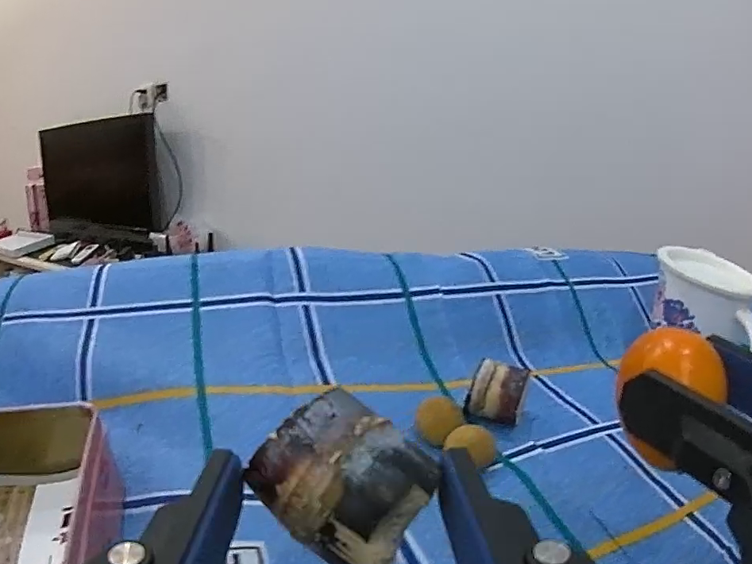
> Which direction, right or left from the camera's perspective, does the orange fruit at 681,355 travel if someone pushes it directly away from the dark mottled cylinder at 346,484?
right
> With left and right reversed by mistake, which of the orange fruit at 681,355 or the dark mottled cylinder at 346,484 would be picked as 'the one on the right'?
the dark mottled cylinder
